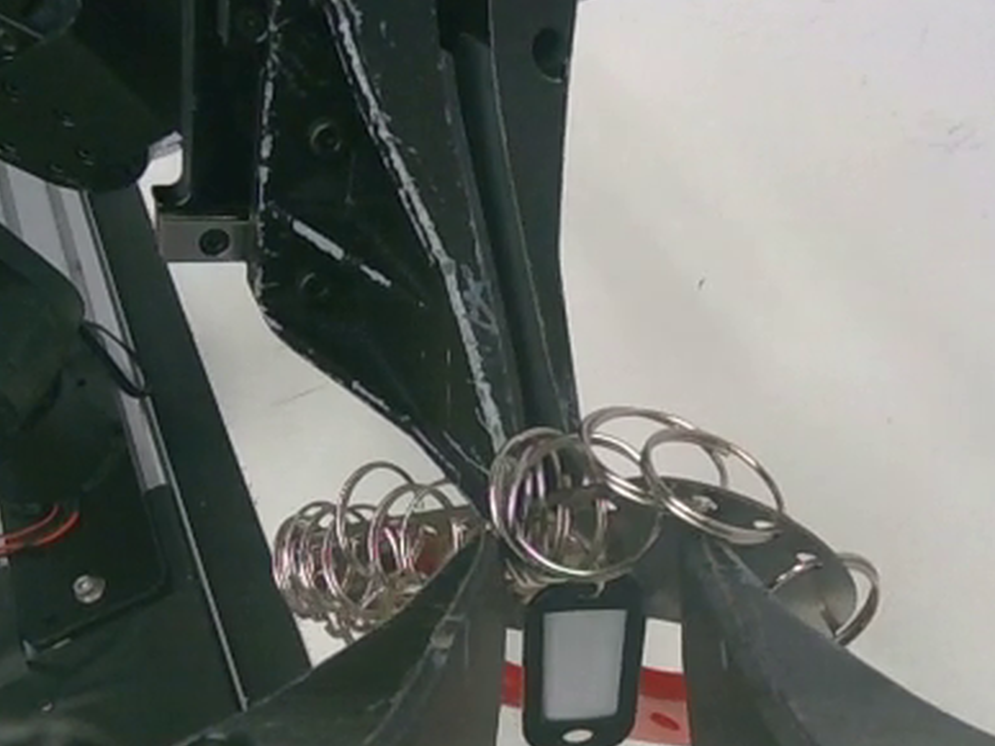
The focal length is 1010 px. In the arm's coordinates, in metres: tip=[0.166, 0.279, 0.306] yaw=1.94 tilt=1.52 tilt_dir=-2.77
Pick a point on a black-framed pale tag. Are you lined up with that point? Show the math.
Black-framed pale tag: at (579, 677)
Spot straight below the gripper: (601, 605)
Gap right in the picture ≈ -0.004 m
Gap up in the picture ≈ -0.006 m
Picture right, in the arm's axes = (cos(yaw), sin(yaw)) = (cos(1.94), sin(1.94)) = (-0.361, 0.933)
Picture up, in the arm's axes = (-sin(yaw), cos(yaw)) = (-0.933, -0.361)
Move = gap right × picture right + gap up × picture up = -0.004 × (-0.361, 0.933) + (-0.006) × (-0.933, -0.361) = (0.007, -0.002) m
New position = tip + move = (0.166, 0.279) + (0.007, -0.002) = (0.173, 0.277) m
Length of the move = √(0.007² + (-0.002)²) = 0.007 m
Lined up (within 0.02 m)? 0.007 < 0.02, so yes
